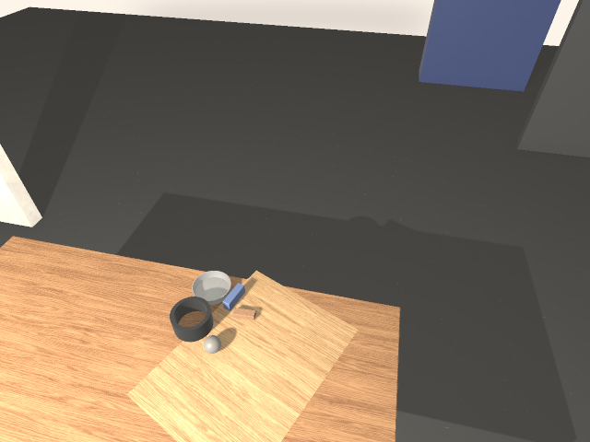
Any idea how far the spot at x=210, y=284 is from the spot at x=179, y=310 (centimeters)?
12.0 cm
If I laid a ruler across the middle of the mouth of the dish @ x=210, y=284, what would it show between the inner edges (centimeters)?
9.6 cm
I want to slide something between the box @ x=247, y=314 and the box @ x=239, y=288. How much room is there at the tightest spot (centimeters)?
1.0 cm
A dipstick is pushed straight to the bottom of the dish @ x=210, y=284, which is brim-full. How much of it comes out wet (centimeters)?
2.1 cm
